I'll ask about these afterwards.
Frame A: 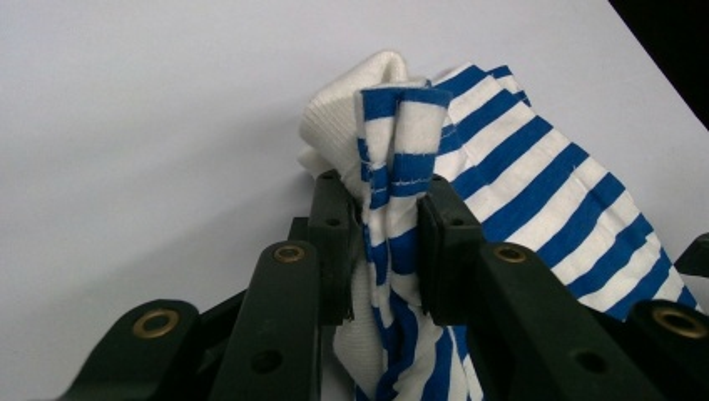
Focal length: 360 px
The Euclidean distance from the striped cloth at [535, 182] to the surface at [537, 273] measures 0.074 m.
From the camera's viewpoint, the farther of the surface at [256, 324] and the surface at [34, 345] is the surface at [34, 345].
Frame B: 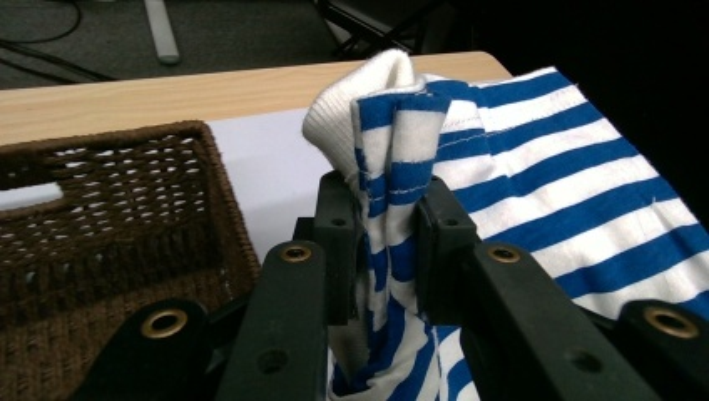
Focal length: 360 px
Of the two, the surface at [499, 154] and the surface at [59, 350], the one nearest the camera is the surface at [499, 154].
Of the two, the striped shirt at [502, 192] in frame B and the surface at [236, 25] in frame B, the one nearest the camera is the striped shirt at [502, 192] in frame B.
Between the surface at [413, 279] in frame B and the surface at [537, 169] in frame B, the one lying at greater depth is the surface at [537, 169] in frame B.
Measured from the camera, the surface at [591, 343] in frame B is 0.051 m away.
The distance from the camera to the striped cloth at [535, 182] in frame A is 0.130 m.
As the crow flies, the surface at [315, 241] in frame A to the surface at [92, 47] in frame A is 0.094 m.
